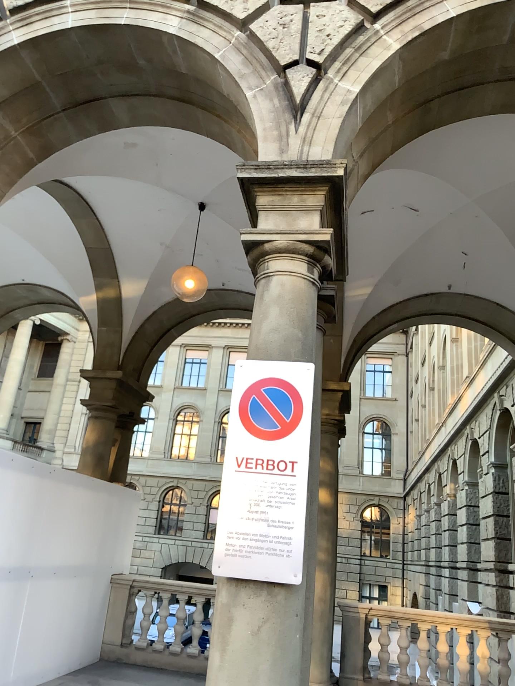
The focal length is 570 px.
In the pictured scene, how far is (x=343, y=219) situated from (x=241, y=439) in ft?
5.55

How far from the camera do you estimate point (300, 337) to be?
3010mm

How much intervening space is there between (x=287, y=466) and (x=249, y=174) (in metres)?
1.66

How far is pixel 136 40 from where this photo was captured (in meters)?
3.98

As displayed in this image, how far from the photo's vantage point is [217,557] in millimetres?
2568

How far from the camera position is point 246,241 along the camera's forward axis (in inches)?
126

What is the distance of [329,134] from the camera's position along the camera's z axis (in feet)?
11.0

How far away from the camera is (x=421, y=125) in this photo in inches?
170

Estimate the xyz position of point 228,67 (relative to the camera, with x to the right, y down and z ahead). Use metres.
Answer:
(-0.18, -1.72, 3.66)

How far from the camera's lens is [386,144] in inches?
167

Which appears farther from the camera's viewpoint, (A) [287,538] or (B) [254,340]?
(B) [254,340]

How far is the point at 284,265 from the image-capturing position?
3111 millimetres

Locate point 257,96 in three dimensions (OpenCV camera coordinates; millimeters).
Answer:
(6, -1478, 3531)

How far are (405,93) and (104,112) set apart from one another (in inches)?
95.6

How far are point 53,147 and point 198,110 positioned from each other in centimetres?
135

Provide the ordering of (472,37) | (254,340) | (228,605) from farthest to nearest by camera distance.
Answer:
(472,37) → (254,340) → (228,605)

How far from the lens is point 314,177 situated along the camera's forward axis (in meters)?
3.20

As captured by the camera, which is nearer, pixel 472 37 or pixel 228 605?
pixel 228 605

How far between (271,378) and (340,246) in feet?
4.13

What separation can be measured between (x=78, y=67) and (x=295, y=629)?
4101 millimetres

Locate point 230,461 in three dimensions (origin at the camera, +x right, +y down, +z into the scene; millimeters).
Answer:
(-122, 590, 2695)

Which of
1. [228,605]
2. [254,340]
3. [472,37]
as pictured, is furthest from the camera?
[472,37]
